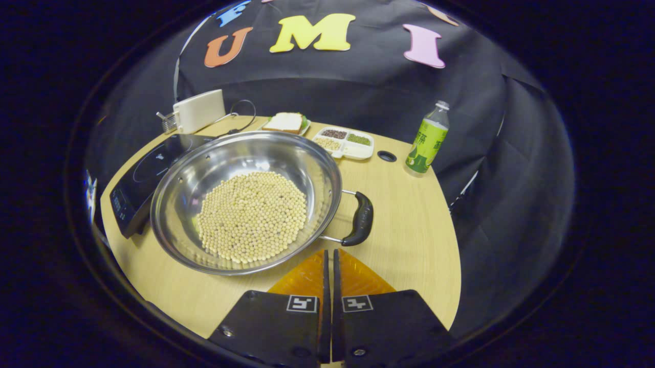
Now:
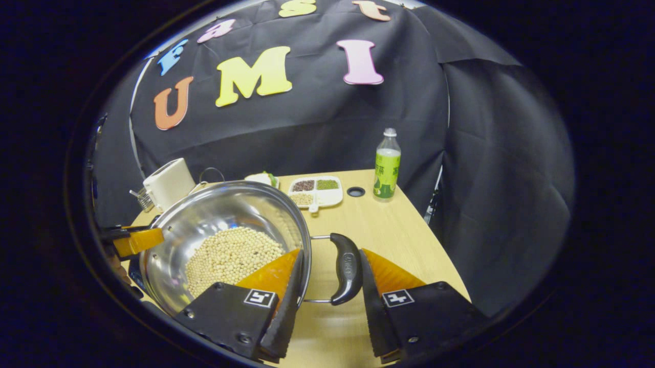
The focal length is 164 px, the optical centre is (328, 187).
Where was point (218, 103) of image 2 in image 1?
[272, 49]
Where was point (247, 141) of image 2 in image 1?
[291, 86]
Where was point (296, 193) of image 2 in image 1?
[324, 138]
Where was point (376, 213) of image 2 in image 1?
[401, 183]
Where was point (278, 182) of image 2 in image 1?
[309, 125]
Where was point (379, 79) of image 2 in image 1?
[441, 65]
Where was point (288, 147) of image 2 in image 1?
[331, 100]
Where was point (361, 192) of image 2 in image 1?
[392, 159]
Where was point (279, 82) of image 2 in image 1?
[337, 42]
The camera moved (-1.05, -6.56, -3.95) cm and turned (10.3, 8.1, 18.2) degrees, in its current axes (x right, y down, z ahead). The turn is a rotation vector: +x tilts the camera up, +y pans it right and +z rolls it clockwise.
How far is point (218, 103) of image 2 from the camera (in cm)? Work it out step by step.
Match in image 1: (272, 49)
Lens distortion: too large to triangulate
Estimated depth ≈ 51.4 cm
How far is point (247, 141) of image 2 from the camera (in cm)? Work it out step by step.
Match in image 1: (291, 86)
Lens distortion: too large to triangulate
Estimated depth ≈ 62.3 cm
